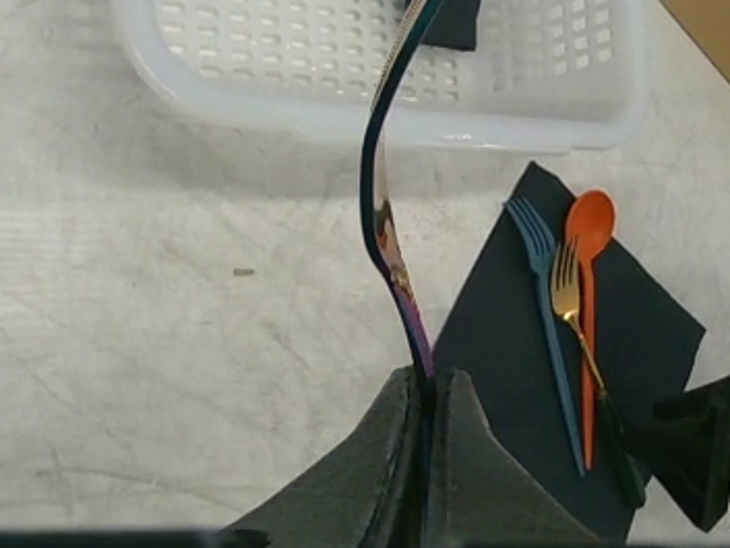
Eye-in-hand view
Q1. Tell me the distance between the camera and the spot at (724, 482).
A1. ~419 mm.

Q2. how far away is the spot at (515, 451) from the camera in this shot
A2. ~477 mm.

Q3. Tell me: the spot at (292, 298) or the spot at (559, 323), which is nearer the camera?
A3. The spot at (292, 298).

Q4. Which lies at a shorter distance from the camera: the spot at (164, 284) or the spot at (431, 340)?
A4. The spot at (164, 284).

